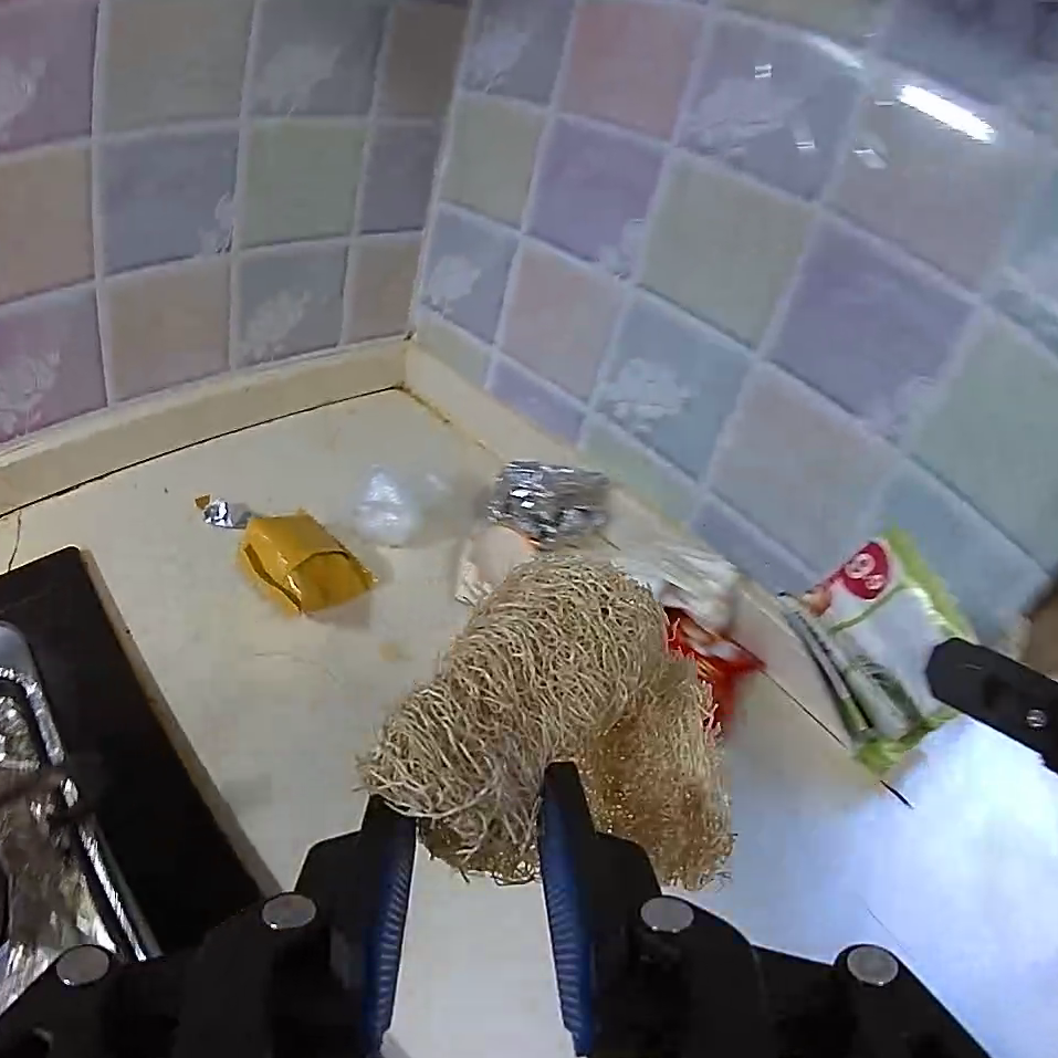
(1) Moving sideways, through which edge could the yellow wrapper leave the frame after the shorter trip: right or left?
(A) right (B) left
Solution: B
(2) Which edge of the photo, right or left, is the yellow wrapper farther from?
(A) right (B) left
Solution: A
